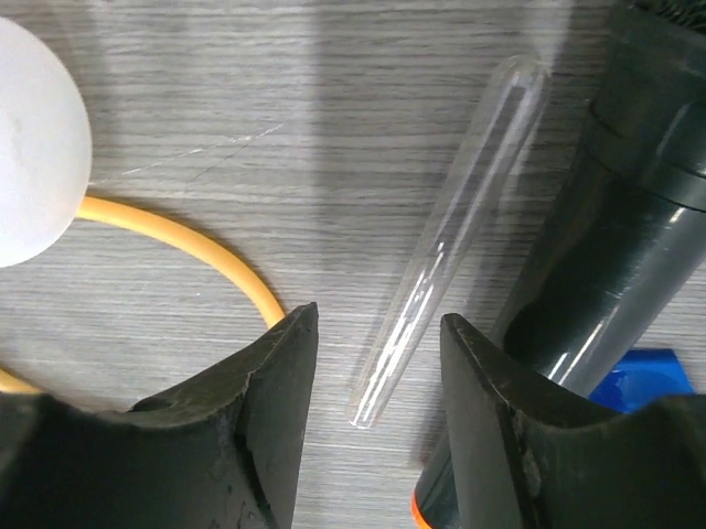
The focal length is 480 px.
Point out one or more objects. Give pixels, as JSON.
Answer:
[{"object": "glass tube", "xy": [458, 231]}]

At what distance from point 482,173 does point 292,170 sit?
0.186ft

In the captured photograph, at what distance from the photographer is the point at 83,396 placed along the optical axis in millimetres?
231

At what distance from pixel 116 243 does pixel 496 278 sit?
133 mm

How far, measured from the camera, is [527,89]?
122 millimetres

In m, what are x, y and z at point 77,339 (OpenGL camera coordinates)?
(-0.115, -0.032, -0.208)

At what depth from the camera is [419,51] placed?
0.397 feet

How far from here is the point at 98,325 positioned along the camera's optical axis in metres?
0.200

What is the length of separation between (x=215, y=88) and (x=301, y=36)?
29mm

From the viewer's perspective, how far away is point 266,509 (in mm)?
88

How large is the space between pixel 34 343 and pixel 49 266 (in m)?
0.050

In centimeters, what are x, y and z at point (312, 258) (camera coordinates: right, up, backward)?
(-1.3, 0.2, -16.5)

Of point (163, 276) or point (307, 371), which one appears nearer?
point (307, 371)

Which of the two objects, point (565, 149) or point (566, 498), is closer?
point (566, 498)

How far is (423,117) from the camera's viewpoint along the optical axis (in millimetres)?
131

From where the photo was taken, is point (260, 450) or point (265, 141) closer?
point (260, 450)

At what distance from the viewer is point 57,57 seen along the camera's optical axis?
5.00 inches

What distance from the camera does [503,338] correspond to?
140 millimetres
